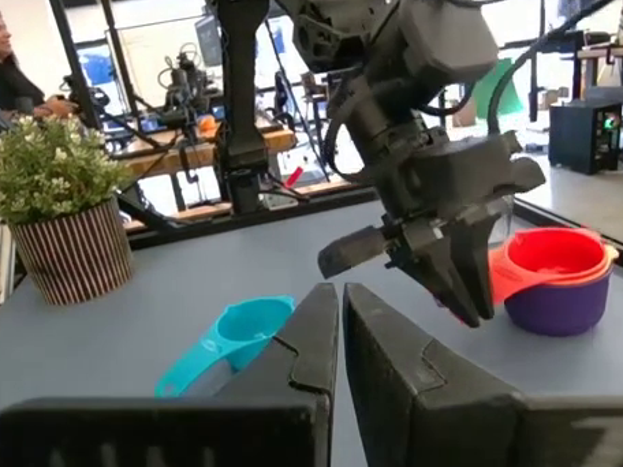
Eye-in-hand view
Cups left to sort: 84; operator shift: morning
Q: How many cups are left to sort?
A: 84 cups
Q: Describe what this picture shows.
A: A black robot arm reaches down beside colourful measuring cups on a grey table, with a potted plant to the left and a workshop-like room behind.
Q: Point (x=409, y=159) is less than 100 millimetres from camera, true?
A: No.
Q: Length of the straight line joining point (x=331, y=36) and the purple plastic measuring cup near (x=554, y=305)? Say it as you would aloud.
A: Two hundred sixty-eight millimetres.
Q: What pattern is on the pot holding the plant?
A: Vertical stripes
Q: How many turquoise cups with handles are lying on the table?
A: One
Q: What distance separates the purple plastic measuring cup near (x=554, y=305) from the camera? Say it as you would aloud.
A: Three hundred fifty-eight millimetres.
Q: Could you check if point (x=390, y=38) is closer to the camera than 120 millimetres?
A: No.
